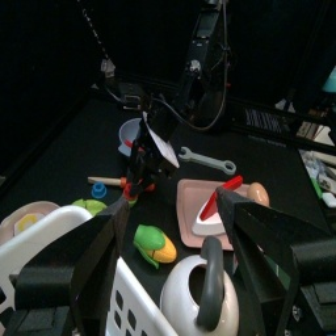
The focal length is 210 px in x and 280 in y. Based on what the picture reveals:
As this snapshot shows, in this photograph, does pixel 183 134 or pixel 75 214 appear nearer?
pixel 75 214

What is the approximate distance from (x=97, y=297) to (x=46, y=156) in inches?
22.97

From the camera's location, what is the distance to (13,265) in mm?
253

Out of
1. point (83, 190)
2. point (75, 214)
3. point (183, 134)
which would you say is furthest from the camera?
point (183, 134)

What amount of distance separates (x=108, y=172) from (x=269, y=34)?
0.681 meters

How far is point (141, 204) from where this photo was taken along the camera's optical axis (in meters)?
0.505

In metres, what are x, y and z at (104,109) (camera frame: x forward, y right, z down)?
(0.754, -0.236, -0.165)

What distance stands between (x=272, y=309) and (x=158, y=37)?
88.3 centimetres

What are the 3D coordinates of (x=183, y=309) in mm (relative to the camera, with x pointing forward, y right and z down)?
(269, 19, 138)

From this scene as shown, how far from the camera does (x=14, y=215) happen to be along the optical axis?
42.2cm

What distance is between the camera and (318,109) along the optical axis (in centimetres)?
83.3

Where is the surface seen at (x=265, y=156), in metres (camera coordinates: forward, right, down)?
(0.683, 0.324, -0.032)

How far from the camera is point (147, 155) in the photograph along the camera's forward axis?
42.3 centimetres

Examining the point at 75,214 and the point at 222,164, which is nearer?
the point at 75,214

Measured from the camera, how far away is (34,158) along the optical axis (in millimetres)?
562

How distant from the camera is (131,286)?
9.15 inches

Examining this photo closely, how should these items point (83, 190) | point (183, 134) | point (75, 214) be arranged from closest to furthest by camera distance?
1. point (75, 214)
2. point (83, 190)
3. point (183, 134)

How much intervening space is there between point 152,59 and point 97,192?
560 mm

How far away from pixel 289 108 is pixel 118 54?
744mm

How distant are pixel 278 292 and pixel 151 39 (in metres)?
0.887

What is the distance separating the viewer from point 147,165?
0.426 metres

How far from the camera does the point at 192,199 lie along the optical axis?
53.3cm
